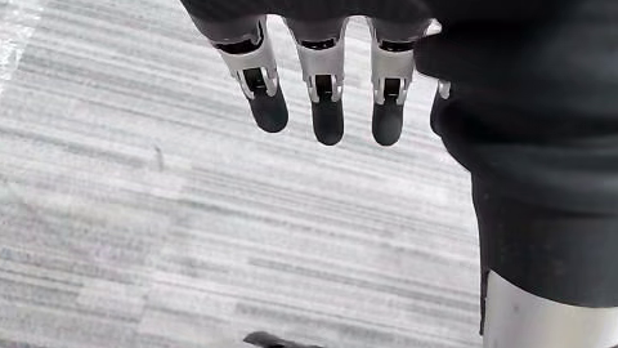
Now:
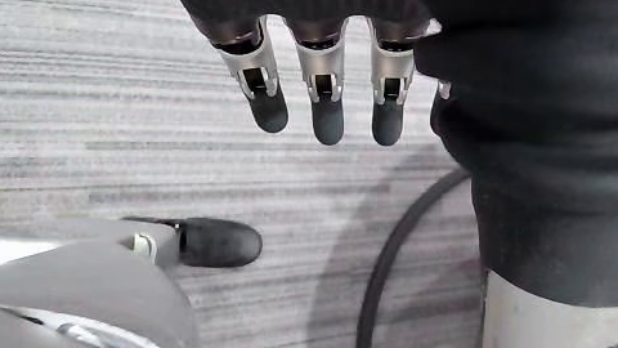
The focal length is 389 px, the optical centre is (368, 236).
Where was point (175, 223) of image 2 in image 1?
out of view
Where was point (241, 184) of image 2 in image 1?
[366, 324]
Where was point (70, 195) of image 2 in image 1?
[220, 301]
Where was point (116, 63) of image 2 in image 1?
[293, 197]
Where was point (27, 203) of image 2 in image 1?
[186, 300]
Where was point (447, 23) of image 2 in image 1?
on the gripper
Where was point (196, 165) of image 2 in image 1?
[331, 296]
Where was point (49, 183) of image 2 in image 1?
[208, 287]
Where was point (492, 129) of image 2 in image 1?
on the gripper
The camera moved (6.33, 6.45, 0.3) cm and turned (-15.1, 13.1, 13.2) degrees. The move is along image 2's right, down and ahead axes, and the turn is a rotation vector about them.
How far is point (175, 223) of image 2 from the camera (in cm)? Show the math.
Same point in image 1: out of view, so can't triangulate
Depth ≈ 52.0 cm
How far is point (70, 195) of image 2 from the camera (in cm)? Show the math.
Same point in image 1: (220, 301)
Lens distortion: small
Corrected for the turn = (220, 301) rotated by (15.1, -13.1, -13.2) degrees = (121, 246)
Parallax in x = 121 - 70 = 51 px
Pixels from centre = 121 - 368 = -247 px
Depth = (focal length * move right - pixels from centre * move ahead) / parallax = (389 * 6.33 - (-247) * 0.3) / 51 = (2462.37 - (-74.1)) / 51 = 2536.47 / 51 = 49.7 cm
